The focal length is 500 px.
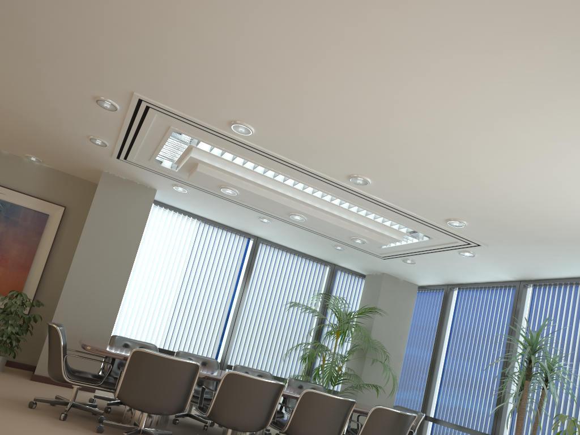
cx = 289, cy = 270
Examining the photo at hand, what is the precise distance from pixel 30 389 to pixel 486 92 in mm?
5725

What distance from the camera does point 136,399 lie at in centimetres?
444

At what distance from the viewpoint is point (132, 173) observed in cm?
695

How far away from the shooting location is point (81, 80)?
455cm

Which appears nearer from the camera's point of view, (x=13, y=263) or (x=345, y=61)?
(x=345, y=61)

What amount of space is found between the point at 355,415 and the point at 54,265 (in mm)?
5501

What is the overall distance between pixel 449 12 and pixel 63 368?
4387 mm

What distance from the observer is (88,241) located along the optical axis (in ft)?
23.0

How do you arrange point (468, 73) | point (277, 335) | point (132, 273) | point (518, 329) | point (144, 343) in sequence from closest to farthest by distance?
point (468, 73) → point (144, 343) → point (518, 329) → point (132, 273) → point (277, 335)

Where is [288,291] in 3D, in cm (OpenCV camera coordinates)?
(-4, 39, 909)

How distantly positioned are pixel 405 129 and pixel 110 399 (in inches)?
181

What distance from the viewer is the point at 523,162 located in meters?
4.01

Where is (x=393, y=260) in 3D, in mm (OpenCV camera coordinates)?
(1671, -167, 8029)

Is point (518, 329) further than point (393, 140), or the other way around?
point (518, 329)

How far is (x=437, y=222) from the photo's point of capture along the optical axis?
5853 millimetres

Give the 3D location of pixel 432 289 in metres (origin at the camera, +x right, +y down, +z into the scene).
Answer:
(2.60, 0.34, 9.11)

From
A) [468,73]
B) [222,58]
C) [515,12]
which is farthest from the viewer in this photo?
[222,58]

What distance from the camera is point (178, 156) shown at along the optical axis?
5.93 m

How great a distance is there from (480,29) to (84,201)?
672cm

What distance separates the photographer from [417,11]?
2719mm

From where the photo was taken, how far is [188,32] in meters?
3.42

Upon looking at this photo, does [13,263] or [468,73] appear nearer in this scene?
[468,73]

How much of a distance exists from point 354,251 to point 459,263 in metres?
1.65
